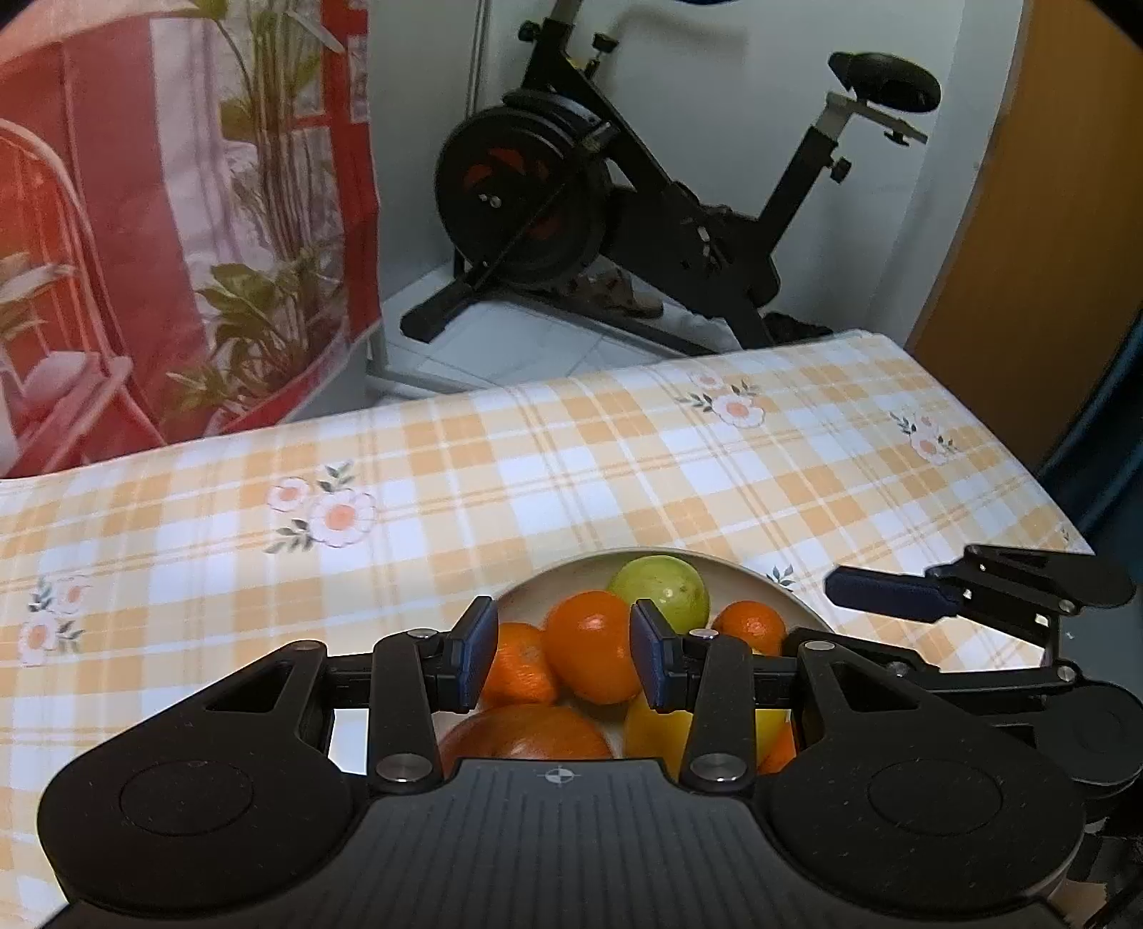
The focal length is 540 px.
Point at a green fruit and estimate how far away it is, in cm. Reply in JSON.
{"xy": [661, 579], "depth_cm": 20.4}
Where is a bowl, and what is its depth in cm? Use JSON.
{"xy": [526, 601], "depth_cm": 22.0}
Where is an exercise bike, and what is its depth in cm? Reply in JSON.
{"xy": [529, 204], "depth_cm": 108.7}
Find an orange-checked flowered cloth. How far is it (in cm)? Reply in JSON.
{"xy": [152, 572], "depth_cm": 22.7}
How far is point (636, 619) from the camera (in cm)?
14.0
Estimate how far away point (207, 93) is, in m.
0.36
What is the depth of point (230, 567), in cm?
23.8
